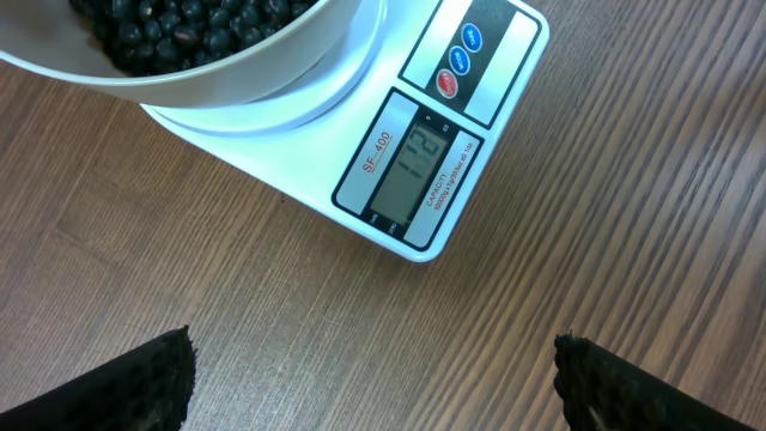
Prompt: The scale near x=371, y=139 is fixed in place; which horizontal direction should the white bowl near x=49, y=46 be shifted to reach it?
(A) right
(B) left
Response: (A)

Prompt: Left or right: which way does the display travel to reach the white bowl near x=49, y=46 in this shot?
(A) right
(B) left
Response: (B)

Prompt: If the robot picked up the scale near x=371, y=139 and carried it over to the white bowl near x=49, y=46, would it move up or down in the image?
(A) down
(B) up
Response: (B)

